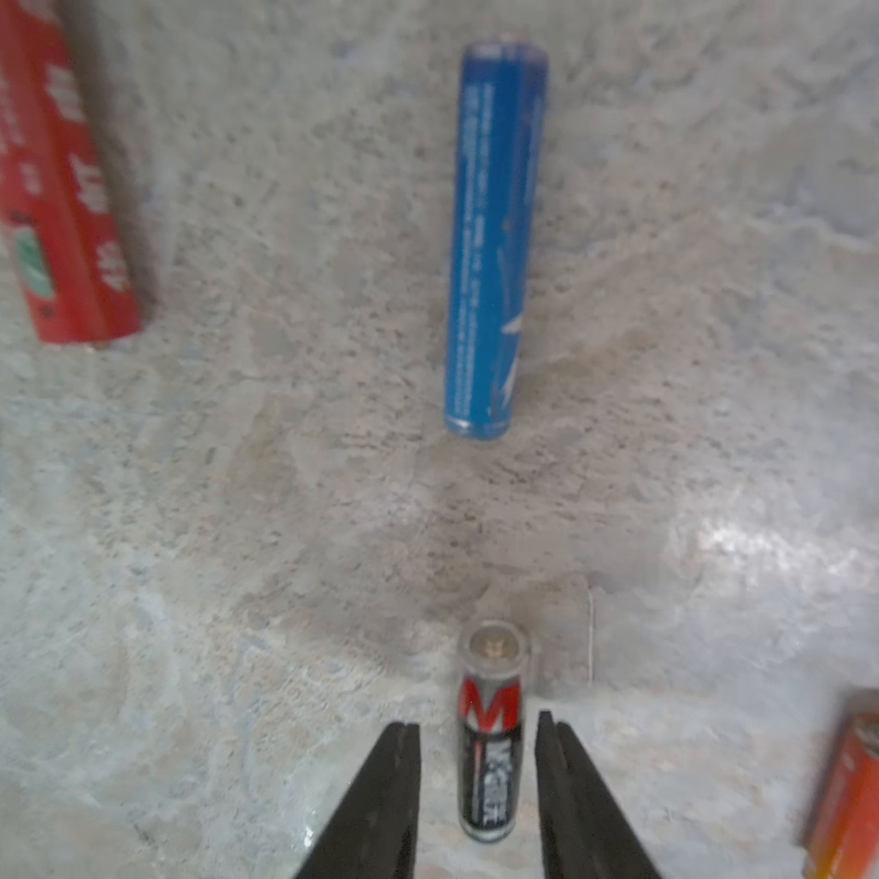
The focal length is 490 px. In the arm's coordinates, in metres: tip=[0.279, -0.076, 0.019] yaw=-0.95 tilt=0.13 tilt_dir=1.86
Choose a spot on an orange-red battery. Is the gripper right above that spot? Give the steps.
Orange-red battery: pixel (877, 755)
Where the gripper would land: (484, 734)
Error right in the picture ≈ 0.070 m
Error up in the picture ≈ 0.004 m
Picture right, in the arm's axes = (cos(yaw), sin(yaw)) = (cos(-0.95), sin(-0.95)) = (0.582, -0.813)
Picture up, in the arm's axes = (-sin(yaw), cos(yaw)) = (0.813, 0.582)
Move = error right * picture right + error up * picture up = 0.070 * (0.582, -0.813) + 0.004 * (0.813, 0.582) = (0.044, -0.055) m
New position = tip + move = (0.279, -0.076) + (0.044, -0.055) = (0.323, -0.131) m
Distance to move = sqrt(0.044^2 + (-0.055)^2) = 0.070 m
Lined up (within 0.02 m)? 0.070 >= 0.02, so no
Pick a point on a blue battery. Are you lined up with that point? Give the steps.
Blue battery: pixel (472, 395)
Where the gripper would land: (484, 734)
Error right in the picture ≈ -0.001 m
Error up in the picture ≈ 0.064 m
Picture right, in the arm's axes = (cos(yaw), sin(yaw)) = (cos(-0.95), sin(-0.95)) = (0.582, -0.813)
Picture up, in the arm's axes = (-sin(yaw), cos(yaw)) = (0.813, 0.582)
Move = error right * picture right + error up * picture up = -0.001 * (0.582, -0.813) + 0.064 * (0.813, 0.582) = (0.051, 0.038) m
New position = tip + move = (0.279, -0.076) + (0.051, 0.038) = (0.330, -0.038) m
Distance to move = sqrt(0.051^2 + 0.038^2) = 0.064 m
Lined up (within 0.02 m)? 0.064 >= 0.02, so no
